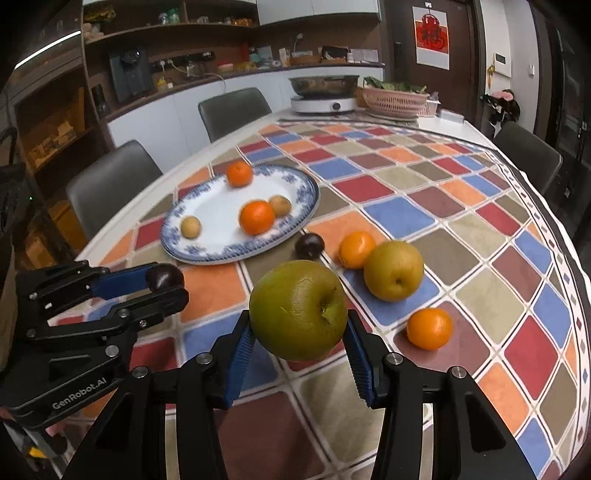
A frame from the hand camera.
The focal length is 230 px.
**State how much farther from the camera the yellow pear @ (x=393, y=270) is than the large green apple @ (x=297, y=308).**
0.061 m

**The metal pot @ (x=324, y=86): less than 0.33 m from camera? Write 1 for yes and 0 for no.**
0

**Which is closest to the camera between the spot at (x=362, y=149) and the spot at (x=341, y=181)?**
The spot at (x=341, y=181)

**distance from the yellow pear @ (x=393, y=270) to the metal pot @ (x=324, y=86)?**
0.720 m

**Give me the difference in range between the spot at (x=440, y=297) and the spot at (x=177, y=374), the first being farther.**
0.101 m

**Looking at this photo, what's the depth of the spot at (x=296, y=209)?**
0.262 m

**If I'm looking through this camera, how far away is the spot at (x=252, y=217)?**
0.228 m

